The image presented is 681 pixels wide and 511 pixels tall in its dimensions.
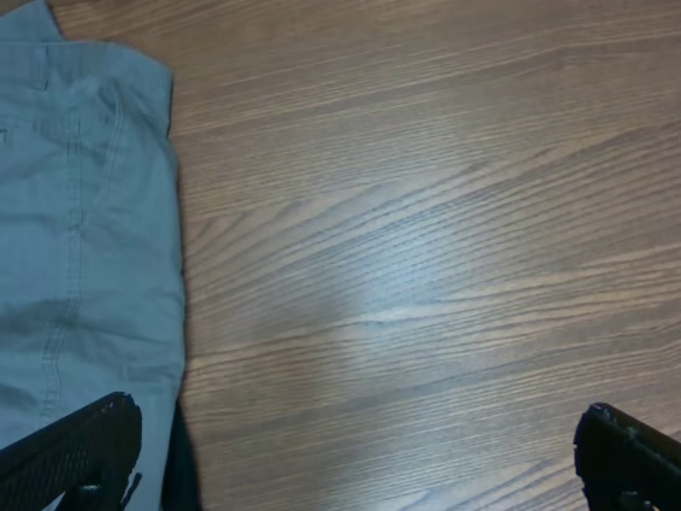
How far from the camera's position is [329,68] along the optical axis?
1.540ft

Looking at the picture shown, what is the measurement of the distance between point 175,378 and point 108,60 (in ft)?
0.983

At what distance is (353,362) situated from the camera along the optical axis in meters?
0.424

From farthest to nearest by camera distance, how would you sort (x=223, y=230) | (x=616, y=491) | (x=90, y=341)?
(x=223, y=230), (x=90, y=341), (x=616, y=491)

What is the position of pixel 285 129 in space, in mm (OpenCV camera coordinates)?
(-54, -124, 460)

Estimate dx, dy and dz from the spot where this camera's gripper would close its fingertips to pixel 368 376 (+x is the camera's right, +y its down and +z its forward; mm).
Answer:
(22, 77, 327)

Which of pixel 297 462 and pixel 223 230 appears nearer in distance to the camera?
pixel 297 462

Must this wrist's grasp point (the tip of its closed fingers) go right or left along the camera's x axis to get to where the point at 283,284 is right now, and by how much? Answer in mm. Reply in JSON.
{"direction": "left", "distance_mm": 57}

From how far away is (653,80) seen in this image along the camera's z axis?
0.461 metres

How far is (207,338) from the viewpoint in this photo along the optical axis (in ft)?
1.410

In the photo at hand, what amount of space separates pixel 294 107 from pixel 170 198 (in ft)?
0.494

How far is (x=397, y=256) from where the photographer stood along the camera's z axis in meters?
0.439

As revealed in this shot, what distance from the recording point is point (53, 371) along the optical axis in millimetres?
369

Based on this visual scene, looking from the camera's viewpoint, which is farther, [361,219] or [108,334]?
[361,219]

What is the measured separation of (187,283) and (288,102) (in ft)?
0.663

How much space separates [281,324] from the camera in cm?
43.1

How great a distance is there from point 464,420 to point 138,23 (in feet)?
1.670

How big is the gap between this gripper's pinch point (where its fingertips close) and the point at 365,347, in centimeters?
33.6

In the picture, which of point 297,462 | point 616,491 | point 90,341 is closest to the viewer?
point 616,491

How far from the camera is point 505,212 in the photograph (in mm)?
443

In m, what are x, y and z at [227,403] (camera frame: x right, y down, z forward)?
(-0.101, 0.134, 0.420)

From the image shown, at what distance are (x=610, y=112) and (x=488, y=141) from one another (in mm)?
132

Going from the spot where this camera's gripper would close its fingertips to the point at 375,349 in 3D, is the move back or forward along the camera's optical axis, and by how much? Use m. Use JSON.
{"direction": "forward", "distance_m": 0.330}

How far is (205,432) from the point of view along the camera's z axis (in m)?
0.417

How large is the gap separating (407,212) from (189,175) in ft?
0.706

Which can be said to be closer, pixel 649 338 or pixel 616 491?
pixel 616 491

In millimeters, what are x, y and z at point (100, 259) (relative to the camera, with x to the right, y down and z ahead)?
(-209, 3, 409)
